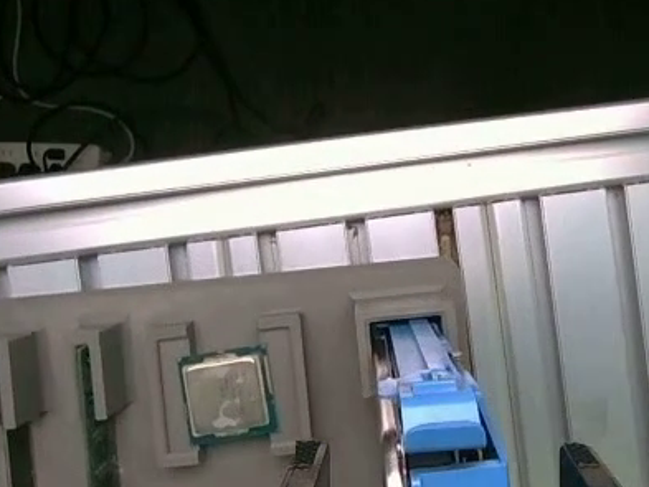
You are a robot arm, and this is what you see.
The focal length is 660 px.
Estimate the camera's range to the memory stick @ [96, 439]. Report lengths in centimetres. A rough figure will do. approximately 28 cm
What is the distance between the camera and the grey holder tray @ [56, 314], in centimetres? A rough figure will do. approximately 30 cm
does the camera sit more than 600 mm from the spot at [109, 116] yes
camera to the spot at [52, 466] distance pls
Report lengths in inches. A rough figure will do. approximately 12 in
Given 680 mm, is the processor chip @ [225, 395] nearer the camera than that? yes
